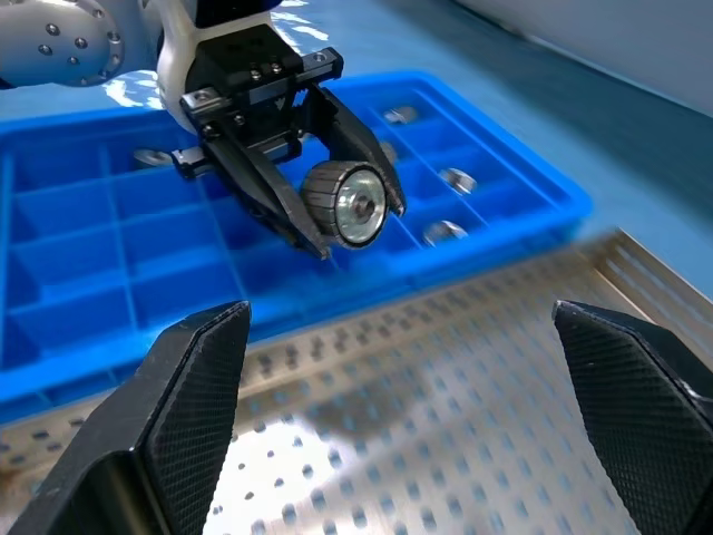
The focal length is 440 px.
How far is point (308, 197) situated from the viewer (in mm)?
191

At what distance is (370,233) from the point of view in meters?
0.204

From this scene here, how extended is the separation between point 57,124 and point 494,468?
0.356 metres

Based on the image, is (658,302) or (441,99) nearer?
(658,302)

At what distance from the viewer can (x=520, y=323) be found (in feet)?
0.936

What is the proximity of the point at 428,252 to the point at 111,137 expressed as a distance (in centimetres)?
25.2

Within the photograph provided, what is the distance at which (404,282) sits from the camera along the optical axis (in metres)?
0.239

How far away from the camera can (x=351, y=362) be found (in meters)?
0.256

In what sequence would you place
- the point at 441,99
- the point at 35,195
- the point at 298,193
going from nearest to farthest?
the point at 298,193
the point at 35,195
the point at 441,99

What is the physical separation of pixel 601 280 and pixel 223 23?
11.59 inches

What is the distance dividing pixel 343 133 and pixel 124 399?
179 mm

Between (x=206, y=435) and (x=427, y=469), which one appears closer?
(x=206, y=435)

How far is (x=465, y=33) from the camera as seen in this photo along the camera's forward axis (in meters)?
0.677

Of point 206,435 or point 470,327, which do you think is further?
point 470,327

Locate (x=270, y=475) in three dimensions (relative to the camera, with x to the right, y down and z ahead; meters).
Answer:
(-0.039, 0.099, 0.212)

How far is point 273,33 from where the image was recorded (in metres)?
0.211

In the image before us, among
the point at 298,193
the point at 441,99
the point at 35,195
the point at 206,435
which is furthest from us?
the point at 441,99

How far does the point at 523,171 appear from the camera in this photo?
328 mm

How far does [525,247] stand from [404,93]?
0.689 feet

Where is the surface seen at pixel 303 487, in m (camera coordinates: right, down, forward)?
(-0.023, 0.104, 0.210)

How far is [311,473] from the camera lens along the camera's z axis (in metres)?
0.214

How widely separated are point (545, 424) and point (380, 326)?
10.5 cm

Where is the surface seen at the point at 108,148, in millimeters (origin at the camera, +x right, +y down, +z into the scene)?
(-183, -92, 330)
